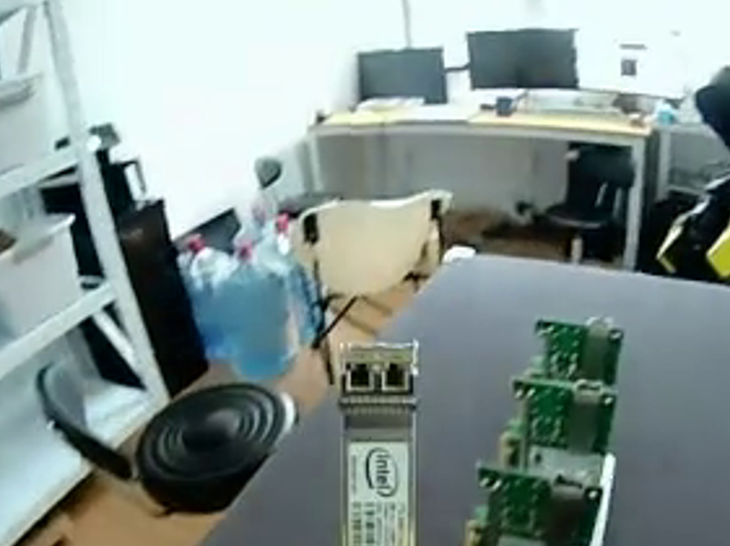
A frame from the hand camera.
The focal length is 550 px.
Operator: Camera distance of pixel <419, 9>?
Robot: 3.28 meters
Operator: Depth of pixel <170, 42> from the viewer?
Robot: 2.24 meters
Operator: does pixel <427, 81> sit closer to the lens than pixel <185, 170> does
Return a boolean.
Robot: False
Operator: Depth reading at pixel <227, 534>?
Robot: 0.40 meters
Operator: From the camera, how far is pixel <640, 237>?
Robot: 2.39 meters
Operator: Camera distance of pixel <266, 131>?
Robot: 2.85 meters
